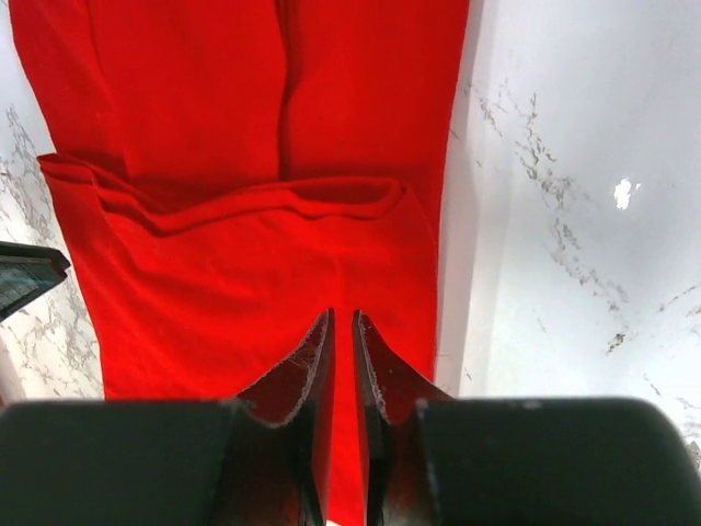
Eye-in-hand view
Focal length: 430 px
From where the camera stands, is pixel column 410, row 264 or pixel column 127, row 366 closer?
Answer:
pixel column 410, row 264
From where the camera stands, is pixel column 479, row 315 or pixel column 500, row 70 closer?
Answer:
pixel column 500, row 70
From where the camera stands, is pixel column 398, row 341 or pixel column 494, row 148 closer?
Answer:
pixel column 494, row 148
Report the depth value at pixel column 349, row 246. Roughly is fine.
Answer:
18 centimetres
Estimate, in the real 3D scene, the distance from pixel column 398, row 341 to pixel column 479, row 315. Roughly is fine.
Answer:
4 centimetres
How far from pixel column 349, row 246 is pixel column 127, row 366? Roughly is fine.
Answer:
20 centimetres
How far from pixel column 494, row 148 is pixel column 410, row 264? Roughly is fine.
Answer:
5 centimetres
